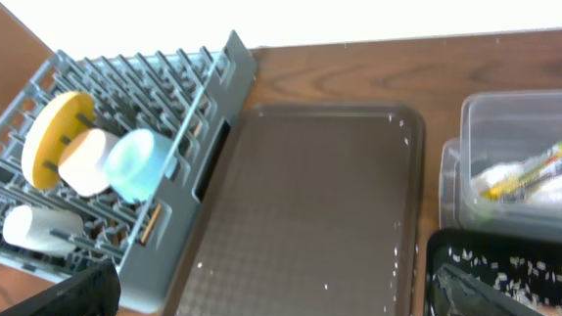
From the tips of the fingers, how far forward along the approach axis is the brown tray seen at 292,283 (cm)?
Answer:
Approximately 23.4 centimeters
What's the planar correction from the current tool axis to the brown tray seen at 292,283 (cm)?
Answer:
2.5 centimeters right, 21.8 centimeters down
